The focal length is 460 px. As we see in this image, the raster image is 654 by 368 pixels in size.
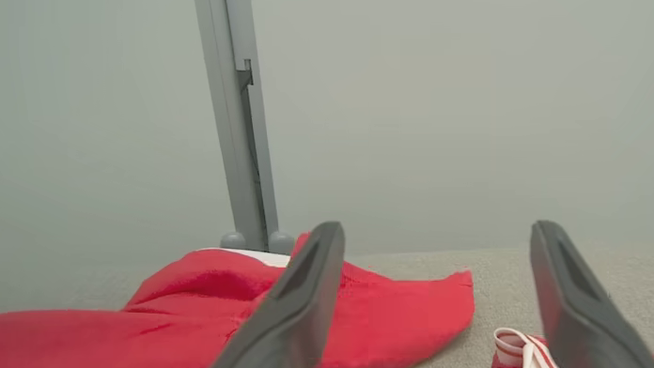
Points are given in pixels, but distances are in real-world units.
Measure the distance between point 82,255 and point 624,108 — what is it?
0.85m

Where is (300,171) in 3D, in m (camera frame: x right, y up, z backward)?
(-0.038, 0.018, -0.718)

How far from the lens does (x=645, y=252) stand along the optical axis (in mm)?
384

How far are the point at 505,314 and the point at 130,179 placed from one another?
602 mm

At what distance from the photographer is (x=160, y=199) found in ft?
2.48

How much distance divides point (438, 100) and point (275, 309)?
61.0 centimetres

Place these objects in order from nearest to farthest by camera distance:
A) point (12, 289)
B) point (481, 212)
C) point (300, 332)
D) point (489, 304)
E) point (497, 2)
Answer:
point (300, 332) < point (489, 304) < point (12, 289) < point (497, 2) < point (481, 212)

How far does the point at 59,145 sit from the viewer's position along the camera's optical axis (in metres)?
0.74

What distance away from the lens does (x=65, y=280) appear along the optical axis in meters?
0.43

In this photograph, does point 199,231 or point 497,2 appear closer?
point 497,2

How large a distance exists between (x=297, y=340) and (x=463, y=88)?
61.7cm

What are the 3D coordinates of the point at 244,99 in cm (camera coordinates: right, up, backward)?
(-11.3, 12.1, -70.3)

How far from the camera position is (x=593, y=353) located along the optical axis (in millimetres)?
65

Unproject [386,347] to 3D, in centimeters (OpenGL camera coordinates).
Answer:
(3.4, -9.4, -26.3)

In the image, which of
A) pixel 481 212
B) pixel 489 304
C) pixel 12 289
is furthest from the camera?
pixel 481 212

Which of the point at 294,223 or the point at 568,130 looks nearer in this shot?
the point at 568,130

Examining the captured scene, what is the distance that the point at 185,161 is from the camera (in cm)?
73.0

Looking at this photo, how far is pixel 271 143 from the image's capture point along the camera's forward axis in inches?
27.81

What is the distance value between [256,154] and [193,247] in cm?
18.7

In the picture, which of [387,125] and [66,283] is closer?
[66,283]

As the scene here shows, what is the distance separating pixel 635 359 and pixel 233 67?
669 millimetres

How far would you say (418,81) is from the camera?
647mm

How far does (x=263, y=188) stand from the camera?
737mm
